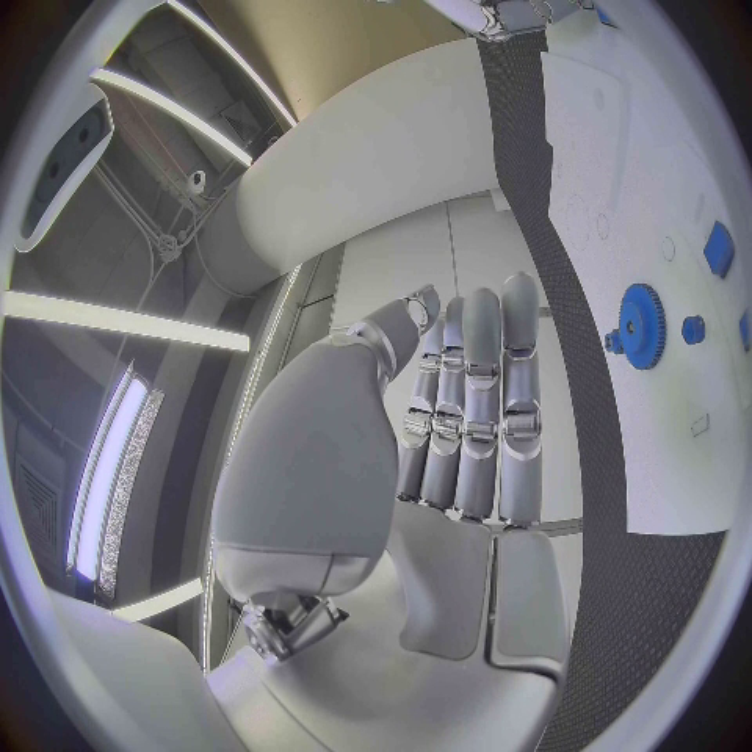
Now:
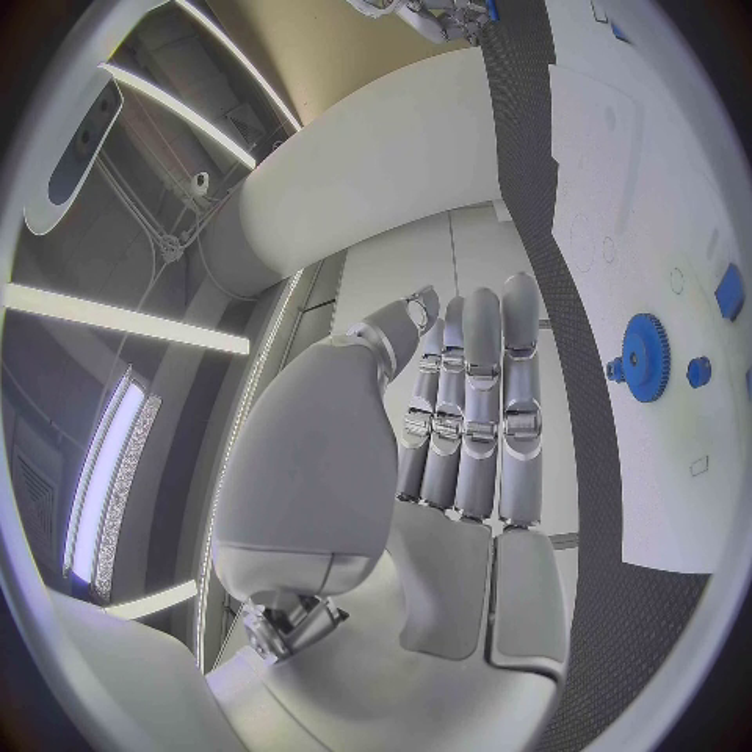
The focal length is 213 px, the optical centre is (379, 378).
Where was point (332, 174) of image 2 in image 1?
[329, 168]
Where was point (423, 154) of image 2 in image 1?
[420, 145]
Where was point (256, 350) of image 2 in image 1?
[256, 346]
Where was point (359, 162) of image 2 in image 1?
[356, 155]
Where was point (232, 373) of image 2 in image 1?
[233, 371]
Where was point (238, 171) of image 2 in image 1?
[234, 169]
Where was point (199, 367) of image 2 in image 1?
[200, 366]
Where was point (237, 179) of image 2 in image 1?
[233, 177]
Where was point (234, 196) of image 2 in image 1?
[230, 194]
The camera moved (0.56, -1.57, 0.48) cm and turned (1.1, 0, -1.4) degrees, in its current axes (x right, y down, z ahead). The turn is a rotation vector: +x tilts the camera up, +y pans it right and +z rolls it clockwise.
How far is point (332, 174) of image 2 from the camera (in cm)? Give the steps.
Match in image 1: (329, 168)
Lens distortion: too large to triangulate
Depth by eye ≈ 101.1 cm
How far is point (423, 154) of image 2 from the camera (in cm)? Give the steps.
Match in image 1: (420, 145)
Lens distortion: too large to triangulate
Depth by eye ≈ 87.4 cm
